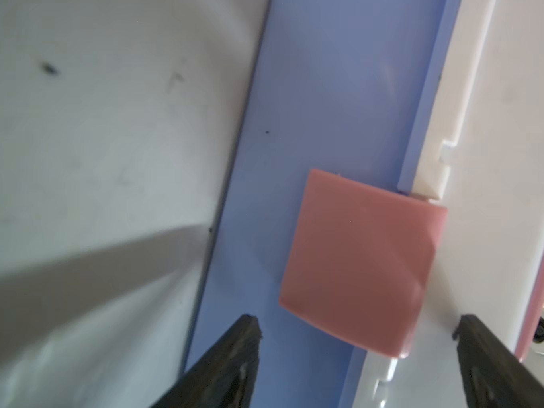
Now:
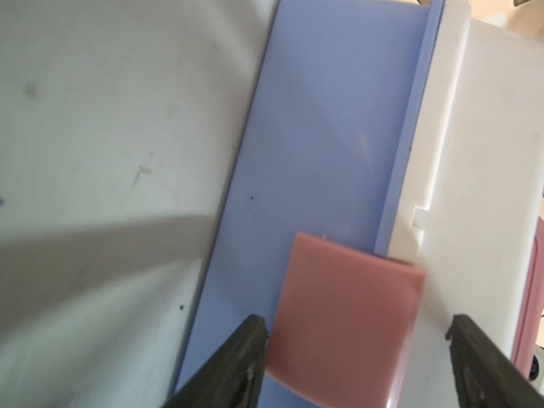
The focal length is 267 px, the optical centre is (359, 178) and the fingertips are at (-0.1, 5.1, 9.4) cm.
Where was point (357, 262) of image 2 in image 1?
[375, 196]
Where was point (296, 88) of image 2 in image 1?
[316, 12]
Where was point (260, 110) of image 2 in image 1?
[277, 33]
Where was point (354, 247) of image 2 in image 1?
[373, 185]
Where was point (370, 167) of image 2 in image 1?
[393, 103]
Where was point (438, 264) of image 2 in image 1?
[462, 204]
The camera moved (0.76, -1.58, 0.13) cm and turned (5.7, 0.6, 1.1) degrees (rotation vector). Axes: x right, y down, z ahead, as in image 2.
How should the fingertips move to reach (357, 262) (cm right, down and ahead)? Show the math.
Match in image 1: (375, 196)
Lens distortion: small, but non-square pixels can throw off triangulation
Depth ≈ 8.8 cm
Right of the camera ≈ -0.1 cm
Down from the camera ≈ 2.6 cm
Offset = (right, down, depth) - fingertips = (-0.1, 2.6, 8.8) - (-0.1, 5.1, 9.4) = (0.0, -2.5, -0.6) cm
Between the fingers? no
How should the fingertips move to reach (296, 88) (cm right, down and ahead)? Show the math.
Match in image 1: (316, 12)
Lens distortion: small, but non-square pixels can throw off triangulation
Depth ≈ 11.2 cm
Right of the camera ≈ -2.7 cm
Down from the camera ≈ -3.5 cm
Offset = (right, down, depth) - fingertips = (-2.7, -3.5, 11.2) - (-0.1, 5.1, 9.4) = (-2.6, -8.6, 1.8) cm
Between the fingers? no
